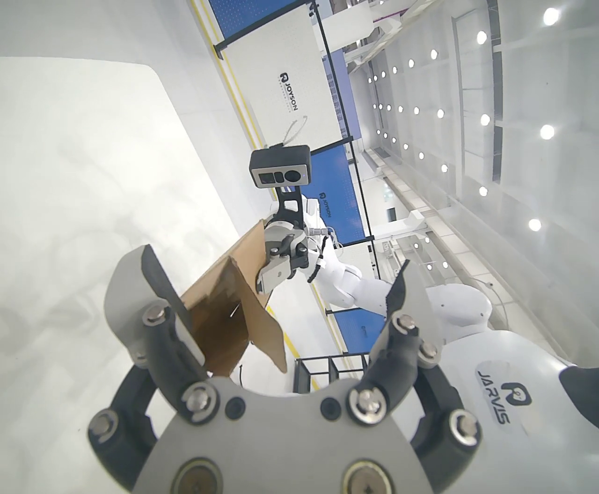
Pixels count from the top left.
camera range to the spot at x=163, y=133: 0.502 m
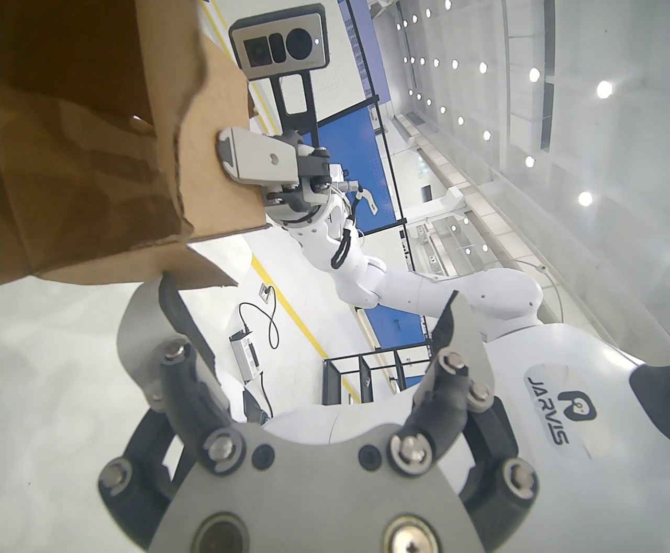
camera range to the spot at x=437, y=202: 5.696 m
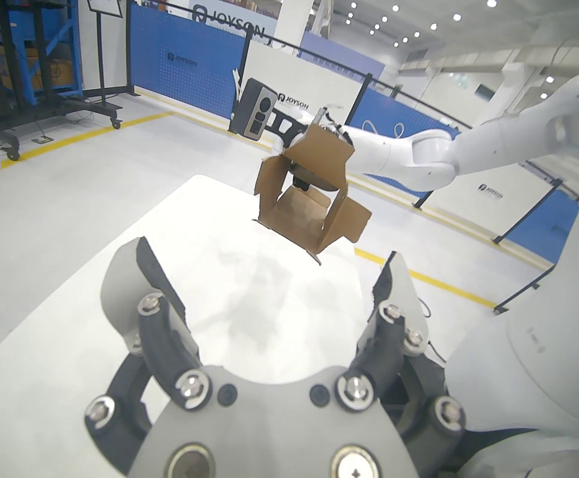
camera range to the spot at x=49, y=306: 0.310 m
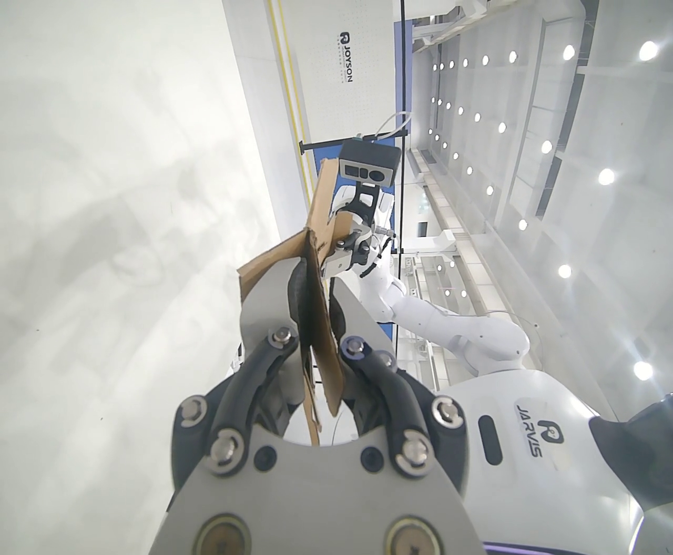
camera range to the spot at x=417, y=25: 4.623 m
